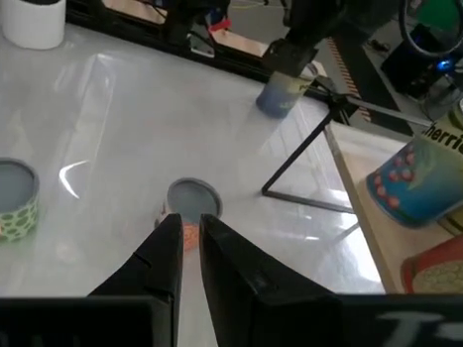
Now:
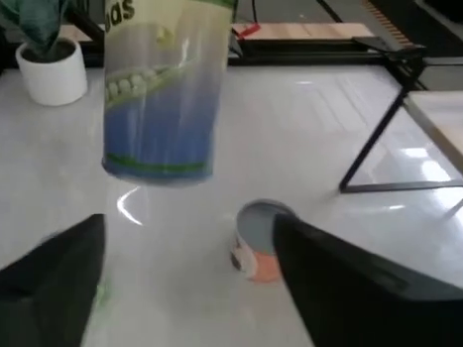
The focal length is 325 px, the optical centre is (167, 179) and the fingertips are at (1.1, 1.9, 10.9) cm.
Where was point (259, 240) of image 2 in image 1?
[184, 211]
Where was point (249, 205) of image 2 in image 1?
[182, 181]
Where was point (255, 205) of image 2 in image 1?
[187, 182]
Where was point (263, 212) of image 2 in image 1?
[192, 188]
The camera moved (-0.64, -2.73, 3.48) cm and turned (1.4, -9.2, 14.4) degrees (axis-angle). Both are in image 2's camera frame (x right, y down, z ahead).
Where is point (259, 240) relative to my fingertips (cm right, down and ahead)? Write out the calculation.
Match in image 1: (184, 211)
Lens distortion: small
With the camera's turn undone = (184, 211) rotated by (-1.4, 9.2, -14.4) degrees = (246, 208)
Shift in y = 208 - 240 = -32 px
Pixels from centre = 208 - 179 = 29 px
Depth = (focal length * move down - pixels from centre * move ahead) / shift = (325 * (-2.73) - 29 * 3.48) / (-32) = (-887.25 - 100.92) / (-32) = -988.17 / (-32) = 30.9 cm
Right of the camera = (x - centre x) * depth / focal length = (259 - 167) * 30.9 / 325 = 8.7 cm
Down from the camera = (y - centre y) * depth / focal length = (240 - 179) * 30.9 / 325 = 5.8 cm
Offset = (right, down, depth) - fingertips = (8.7, 5.8, 30.9) - (1.1, 1.9, 10.9) = (7.6, 3.9, 20.0) cm
Between the fingers? no
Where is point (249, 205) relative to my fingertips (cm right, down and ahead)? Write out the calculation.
Match in image 1: (182, 181)
Lens distortion: small
With the camera's turn undone = (182, 181) rotated by (-1.4, 9.2, -14.4) degrees = (236, 178)
Shift in y = 178 - 205 = -27 px
Pixels from centre = 178 - 179 = -1 px
Depth = (focal length * move down - pixels from centre * move ahead) / shift = (325 * (-2.73) - (-1) * 3.48) / (-27) = (-887.25 - (-3.48)) / (-27) = -883.77 / (-27) = 32.7 cm
Right of the camera = (x - centre x) * depth / focal length = (249 - 167) * 32.7 / 325 = 8.3 cm
Down from the camera = (y - centre y) * depth / focal length = (205 - 179) * 32.7 / 325 = 2.6 cm
Offset = (right, down, depth) - fingertips = (8.3, 2.6, 32.7) - (1.1, 1.9, 10.9) = (7.2, 0.7, 21.8) cm
Between the fingers? no
